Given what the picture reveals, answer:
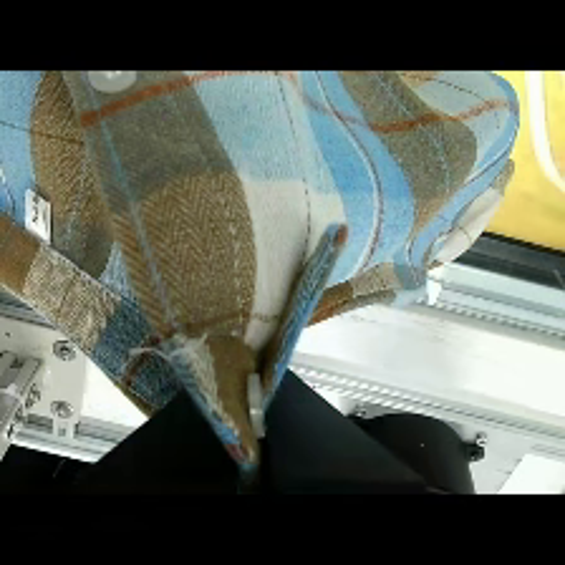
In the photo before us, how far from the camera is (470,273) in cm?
41.2

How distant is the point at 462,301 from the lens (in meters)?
0.424

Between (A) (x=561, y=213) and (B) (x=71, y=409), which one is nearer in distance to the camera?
(A) (x=561, y=213)

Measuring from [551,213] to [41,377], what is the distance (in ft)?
1.352

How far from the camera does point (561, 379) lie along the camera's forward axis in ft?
1.468

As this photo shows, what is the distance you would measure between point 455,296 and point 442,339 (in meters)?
0.038

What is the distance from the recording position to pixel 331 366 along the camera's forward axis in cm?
46.7

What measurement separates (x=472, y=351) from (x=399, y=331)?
2.31 inches

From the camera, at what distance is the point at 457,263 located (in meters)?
0.408

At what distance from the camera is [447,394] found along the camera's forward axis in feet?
1.537

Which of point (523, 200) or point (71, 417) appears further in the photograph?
point (71, 417)

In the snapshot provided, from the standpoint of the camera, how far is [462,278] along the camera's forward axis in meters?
0.414

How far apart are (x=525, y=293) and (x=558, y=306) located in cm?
2.6

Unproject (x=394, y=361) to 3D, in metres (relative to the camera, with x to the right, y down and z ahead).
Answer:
(0.119, 0.039, 0.458)

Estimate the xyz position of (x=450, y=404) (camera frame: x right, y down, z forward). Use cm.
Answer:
(16.7, 7.5, 47.2)

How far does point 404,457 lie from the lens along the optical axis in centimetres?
43.9

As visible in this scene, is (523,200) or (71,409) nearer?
(523,200)

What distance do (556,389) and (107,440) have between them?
0.387 metres

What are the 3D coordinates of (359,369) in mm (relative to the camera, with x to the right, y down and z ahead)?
(92, 46, 466)

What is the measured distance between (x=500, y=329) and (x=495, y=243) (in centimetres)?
7.2

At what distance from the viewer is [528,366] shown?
446mm
